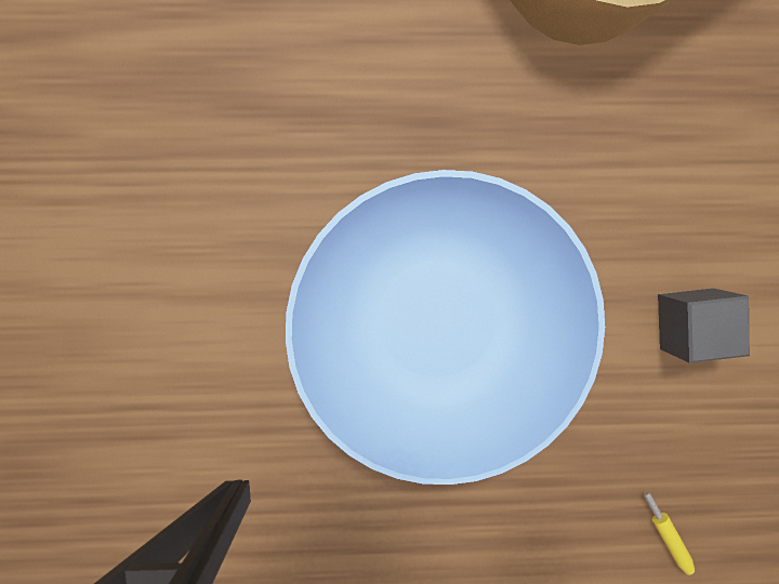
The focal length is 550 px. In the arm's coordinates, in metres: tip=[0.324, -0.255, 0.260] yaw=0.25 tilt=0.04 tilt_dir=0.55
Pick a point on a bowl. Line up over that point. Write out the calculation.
Bowl: pixel (445, 327)
Going straight down, the gripper lands at: (421, 307)
Gap right in the image: about 0.013 m
Gap up in the image: about -0.011 m
Image right, in the arm's axes = (cos(yaw), sin(yaw)) = (cos(0.25), sin(0.25)) = (0.969, 0.247)
Image up, in the arm's axes = (-sin(yaw), cos(yaw)) = (-0.247, 0.969)
Move = gap right * image right + gap up * image up = 0.013 * (0.969, 0.247) + (-0.011) * (-0.247, 0.969) = (0.015, -0.007) m
New position = tip + move = (0.324, -0.255) + (0.015, -0.007) = (0.339, -0.262) m
Distance to move = sqrt(0.015^2 + (-0.007)^2) = 0.017 m
Lined up to begin with (within 0.02 m)? 0.017 < 0.02, so yes
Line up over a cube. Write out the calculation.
Cube: pixel (704, 324)
Going straight down, the gripper lands at: (421, 307)
Gap right in the image: about 0.140 m
Gap up in the image: about -0.009 m
Image right, in the arm's axes = (cos(yaw), sin(yaw)) = (cos(0.25), sin(0.25)) = (0.969, 0.247)
Image up, in the arm's axes = (-sin(yaw), cos(yaw)) = (-0.247, 0.969)
Move = gap right * image right + gap up * image up = 0.140 * (0.969, 0.247) + (-0.009) * (-0.247, 0.969) = (0.138, 0.026) m
New position = tip + move = (0.324, -0.255) + (0.138, 0.026) = (0.462, -0.229) m
Distance to move = sqrt(0.138^2 + 0.026^2) = 0.140 m
Lined up to begin with (within 0.02 m)? 0.140 >= 0.02, so no
